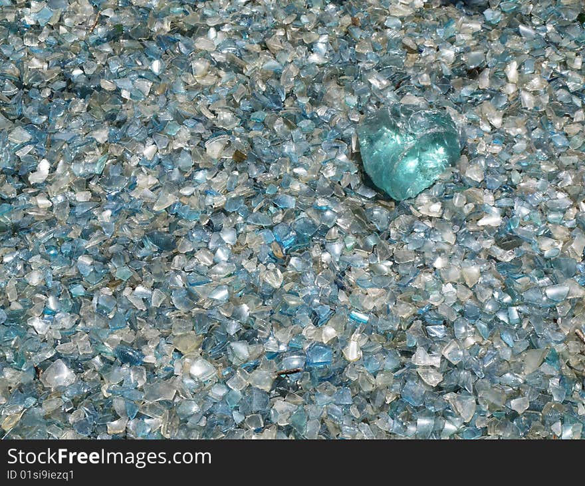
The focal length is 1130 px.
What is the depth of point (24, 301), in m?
1.297
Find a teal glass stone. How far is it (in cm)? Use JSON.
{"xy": [407, 148], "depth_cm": 135.6}
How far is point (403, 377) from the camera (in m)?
1.253
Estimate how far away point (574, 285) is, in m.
1.307
